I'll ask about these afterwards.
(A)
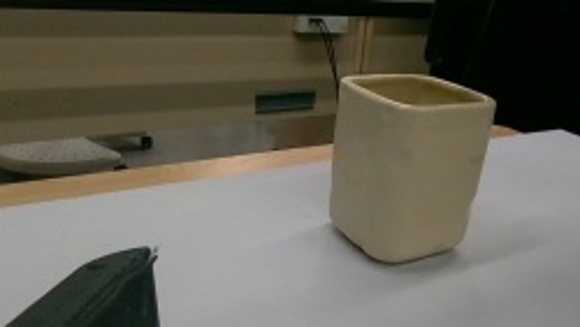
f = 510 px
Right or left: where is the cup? Right
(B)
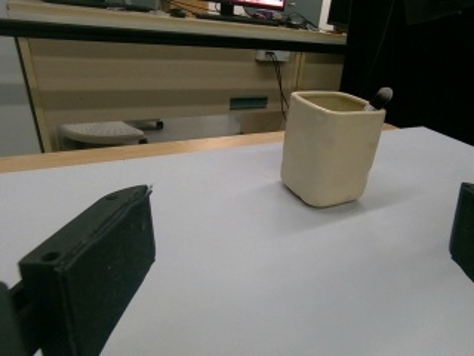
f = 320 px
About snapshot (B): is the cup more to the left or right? Right
